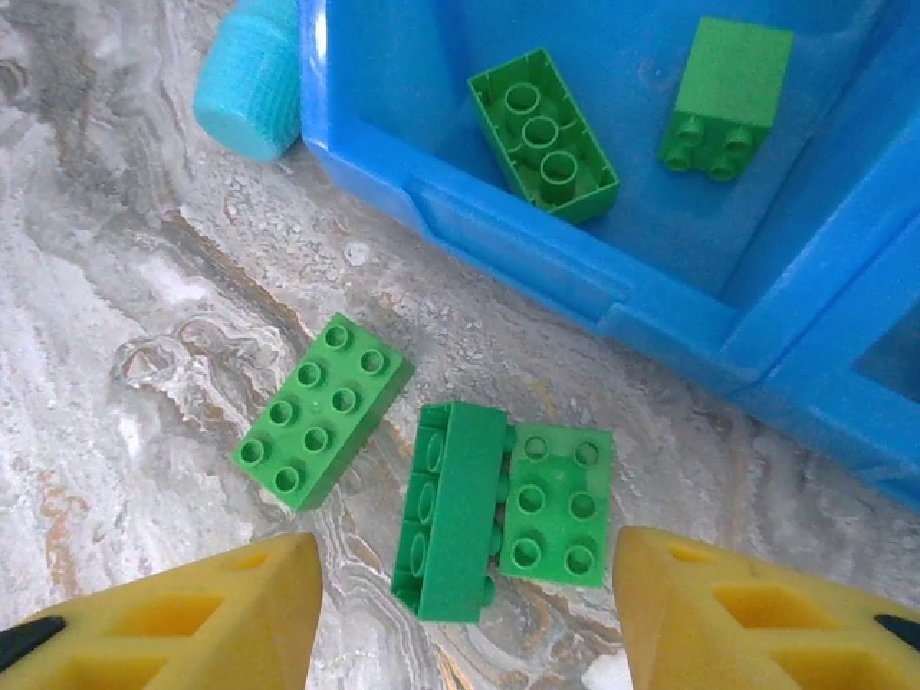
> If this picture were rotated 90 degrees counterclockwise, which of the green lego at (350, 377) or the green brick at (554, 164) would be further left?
The green brick
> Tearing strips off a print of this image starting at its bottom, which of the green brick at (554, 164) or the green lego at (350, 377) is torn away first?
The green lego
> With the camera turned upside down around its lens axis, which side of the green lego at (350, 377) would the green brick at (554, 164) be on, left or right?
Left
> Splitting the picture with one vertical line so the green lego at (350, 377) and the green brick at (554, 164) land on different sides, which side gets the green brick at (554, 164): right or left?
Right
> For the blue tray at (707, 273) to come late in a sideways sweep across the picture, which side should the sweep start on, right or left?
Left
